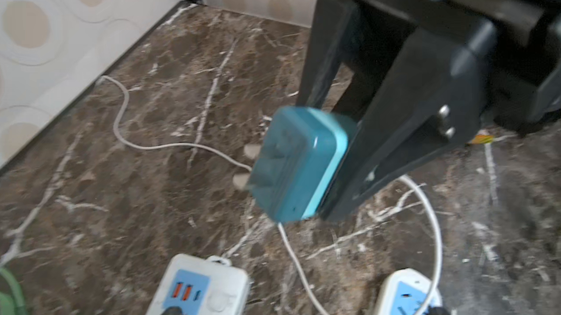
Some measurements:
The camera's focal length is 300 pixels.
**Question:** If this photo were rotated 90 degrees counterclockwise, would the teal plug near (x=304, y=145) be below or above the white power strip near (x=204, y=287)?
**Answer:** Above

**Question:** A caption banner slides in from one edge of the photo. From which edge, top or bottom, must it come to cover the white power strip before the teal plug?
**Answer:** Bottom

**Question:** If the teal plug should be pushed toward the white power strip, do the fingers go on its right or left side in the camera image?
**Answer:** Right

